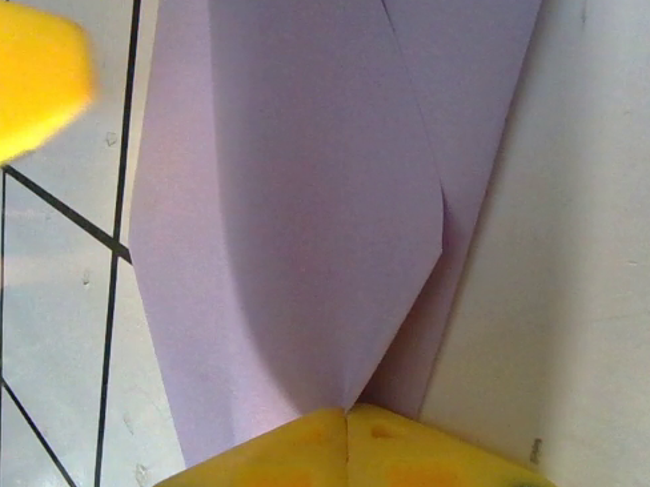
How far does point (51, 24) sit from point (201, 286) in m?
0.062

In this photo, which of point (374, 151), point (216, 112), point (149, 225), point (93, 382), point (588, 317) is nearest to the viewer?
point (588, 317)

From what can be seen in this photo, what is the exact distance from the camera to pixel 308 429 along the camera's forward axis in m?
0.081

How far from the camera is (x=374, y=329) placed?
89 millimetres

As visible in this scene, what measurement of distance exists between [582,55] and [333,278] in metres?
0.052

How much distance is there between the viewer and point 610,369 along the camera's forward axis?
0.065 metres

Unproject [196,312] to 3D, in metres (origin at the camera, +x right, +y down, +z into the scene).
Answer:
(-0.031, 0.017, 0.127)

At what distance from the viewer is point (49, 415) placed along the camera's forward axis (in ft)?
0.670

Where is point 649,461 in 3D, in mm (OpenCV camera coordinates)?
(40, 27, 63)

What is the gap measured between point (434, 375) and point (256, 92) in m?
0.065

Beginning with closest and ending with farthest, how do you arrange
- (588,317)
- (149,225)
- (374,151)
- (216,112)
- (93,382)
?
(588,317), (374,151), (216,112), (149,225), (93,382)

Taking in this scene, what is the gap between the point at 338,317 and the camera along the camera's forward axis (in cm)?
9.4

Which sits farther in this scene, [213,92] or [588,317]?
[213,92]

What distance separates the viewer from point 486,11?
0.072m

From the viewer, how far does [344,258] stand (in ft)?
0.304

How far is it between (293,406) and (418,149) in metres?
0.056

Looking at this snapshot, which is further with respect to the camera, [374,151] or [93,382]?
[93,382]

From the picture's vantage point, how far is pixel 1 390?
9.67 inches

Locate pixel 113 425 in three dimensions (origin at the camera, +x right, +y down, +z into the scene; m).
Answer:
(-0.066, 0.057, 0.166)

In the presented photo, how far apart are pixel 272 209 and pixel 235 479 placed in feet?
0.173

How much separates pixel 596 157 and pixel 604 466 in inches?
1.56

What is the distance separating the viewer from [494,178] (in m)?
0.074

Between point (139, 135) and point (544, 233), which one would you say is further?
point (139, 135)
